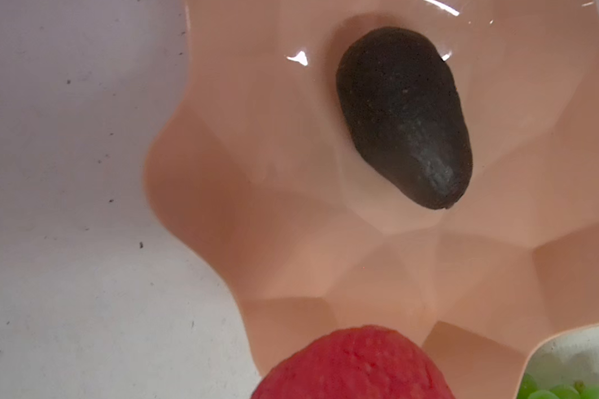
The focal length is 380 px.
| straight-line distance the dark pebbly avocado located at (x=393, y=78) to the fruit bowl located at (x=521, y=266) | 0.127 m |
| the dark pebbly avocado located at (x=393, y=78) width across | 0.058 m |
| foreground pick, the fruit bowl located at (x=521, y=266) vs the dark pebbly avocado located at (x=393, y=78) | the dark pebbly avocado |
